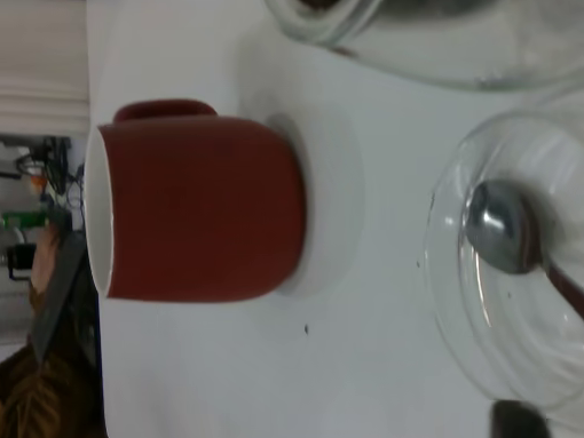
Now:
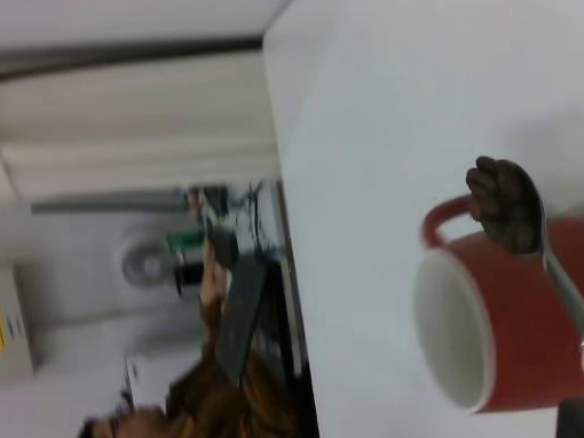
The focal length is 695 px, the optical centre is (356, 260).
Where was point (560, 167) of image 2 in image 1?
[260, 82]
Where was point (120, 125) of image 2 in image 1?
out of view
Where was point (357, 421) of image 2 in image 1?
[129, 384]
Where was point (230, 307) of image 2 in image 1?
[50, 287]
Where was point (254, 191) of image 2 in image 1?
hidden
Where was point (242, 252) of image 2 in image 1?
[74, 230]
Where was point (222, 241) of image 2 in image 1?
[59, 221]
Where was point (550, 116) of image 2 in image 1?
[255, 32]
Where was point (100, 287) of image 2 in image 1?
out of view
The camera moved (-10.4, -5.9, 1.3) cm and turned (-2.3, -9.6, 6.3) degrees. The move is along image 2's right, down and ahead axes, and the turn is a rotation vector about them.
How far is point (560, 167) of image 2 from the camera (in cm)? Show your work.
Match in image 1: (260, 82)
Lens distortion: small
With the camera's turn undone = (260, 82) rotated by (2.3, 9.6, -6.3) degrees = (356, 59)
Shift in x = 356 - 560 = -204 px
Pixels from centre = 356 - 356 = 0 px
Depth = (focal length · move right - pixels from centre · move ahead) / shift = (695 · (-10.4) - 0 · 1.3) / (-204) = (-7228 - 0) / (-204) = -7228 / (-204) = 35.4 cm
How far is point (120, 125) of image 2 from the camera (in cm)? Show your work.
Match in image 1: out of view, so can't triangulate
Depth ≈ 86.0 cm
